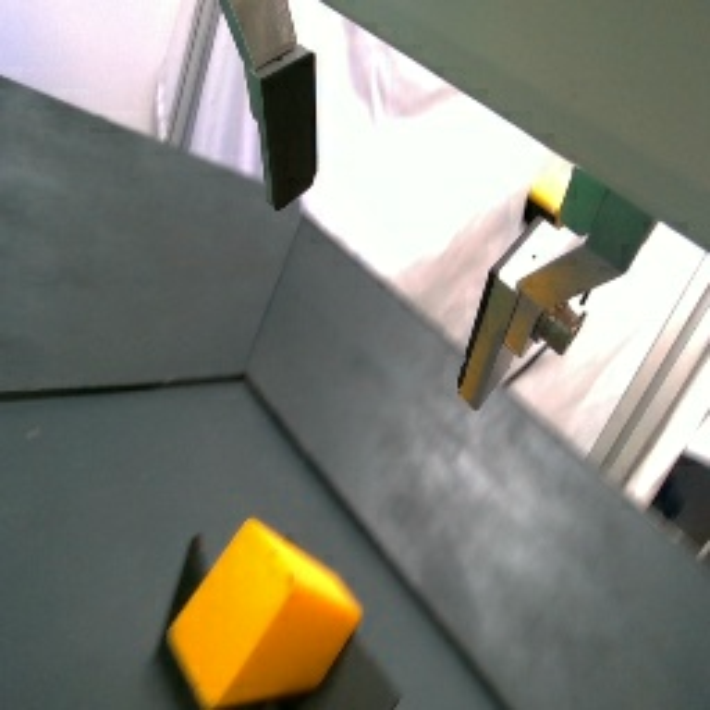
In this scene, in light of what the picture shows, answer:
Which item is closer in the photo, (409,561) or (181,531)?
(181,531)

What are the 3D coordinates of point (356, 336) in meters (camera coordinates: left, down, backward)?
(-0.012, -0.020, -0.552)

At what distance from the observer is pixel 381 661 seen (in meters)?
0.35

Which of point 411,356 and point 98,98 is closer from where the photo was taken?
point 411,356

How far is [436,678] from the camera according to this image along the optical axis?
0.36 m

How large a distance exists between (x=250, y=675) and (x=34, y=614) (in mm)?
161

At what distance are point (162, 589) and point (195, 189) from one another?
1.141 feet

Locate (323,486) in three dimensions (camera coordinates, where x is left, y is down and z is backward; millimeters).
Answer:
(26, 106, -477)

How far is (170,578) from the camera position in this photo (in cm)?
31.3

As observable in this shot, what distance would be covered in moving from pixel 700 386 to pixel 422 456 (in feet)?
0.96

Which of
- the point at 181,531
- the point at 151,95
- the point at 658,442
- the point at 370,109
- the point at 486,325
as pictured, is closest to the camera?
the point at 486,325

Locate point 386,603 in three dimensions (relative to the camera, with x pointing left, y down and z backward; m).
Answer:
(-0.037, 0.170, -0.399)

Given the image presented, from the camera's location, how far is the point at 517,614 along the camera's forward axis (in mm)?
399

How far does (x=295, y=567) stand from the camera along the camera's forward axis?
0.19 m

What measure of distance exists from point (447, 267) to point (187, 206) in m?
0.36

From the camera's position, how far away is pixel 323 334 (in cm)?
56.1

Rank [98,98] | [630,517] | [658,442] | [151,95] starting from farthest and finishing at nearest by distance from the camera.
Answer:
1. [151,95]
2. [98,98]
3. [658,442]
4. [630,517]

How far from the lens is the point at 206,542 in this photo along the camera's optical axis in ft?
1.15

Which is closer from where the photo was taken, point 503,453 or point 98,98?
point 503,453

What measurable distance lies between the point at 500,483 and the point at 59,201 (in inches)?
18.70

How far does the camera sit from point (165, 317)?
1.535 feet

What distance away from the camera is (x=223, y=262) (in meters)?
0.54
